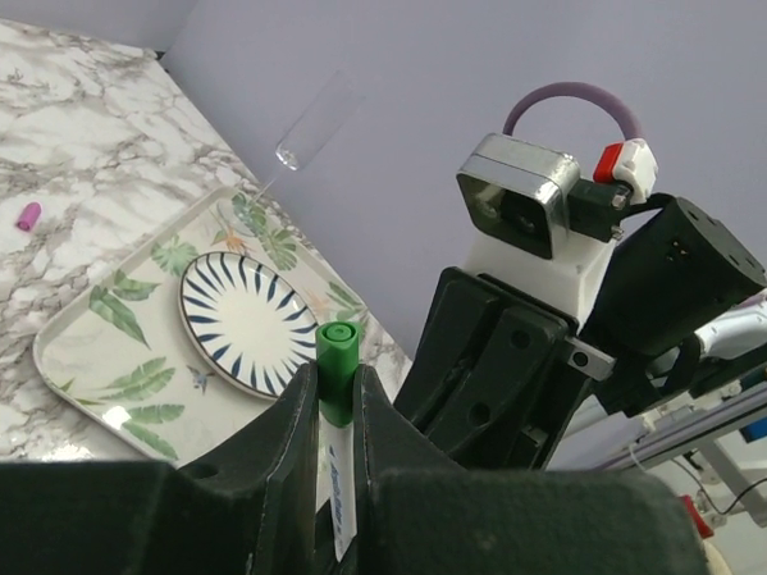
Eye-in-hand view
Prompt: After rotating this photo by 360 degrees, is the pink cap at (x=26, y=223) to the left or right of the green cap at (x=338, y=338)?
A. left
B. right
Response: A. left

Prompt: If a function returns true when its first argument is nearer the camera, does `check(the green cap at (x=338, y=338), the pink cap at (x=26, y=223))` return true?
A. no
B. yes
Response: B. yes

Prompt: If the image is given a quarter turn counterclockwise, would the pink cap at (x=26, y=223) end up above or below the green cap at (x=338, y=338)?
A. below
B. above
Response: A. below

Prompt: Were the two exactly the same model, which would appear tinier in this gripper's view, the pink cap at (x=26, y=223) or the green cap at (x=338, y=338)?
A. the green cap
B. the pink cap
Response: B. the pink cap

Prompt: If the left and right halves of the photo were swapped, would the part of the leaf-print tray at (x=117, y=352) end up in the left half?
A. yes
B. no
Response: B. no

